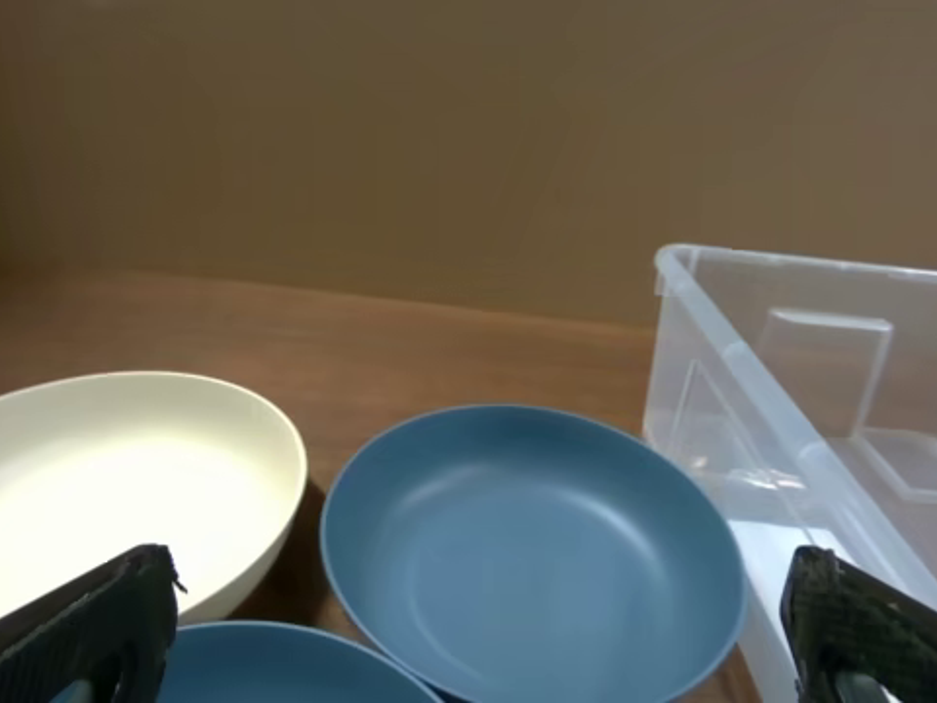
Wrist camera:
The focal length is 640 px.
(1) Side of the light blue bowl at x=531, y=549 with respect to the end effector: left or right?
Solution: right
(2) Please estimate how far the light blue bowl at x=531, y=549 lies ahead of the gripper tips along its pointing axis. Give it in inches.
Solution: approx. 7.7in
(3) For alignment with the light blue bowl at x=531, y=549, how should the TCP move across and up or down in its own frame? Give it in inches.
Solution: right 1.0in, then down 7.0in
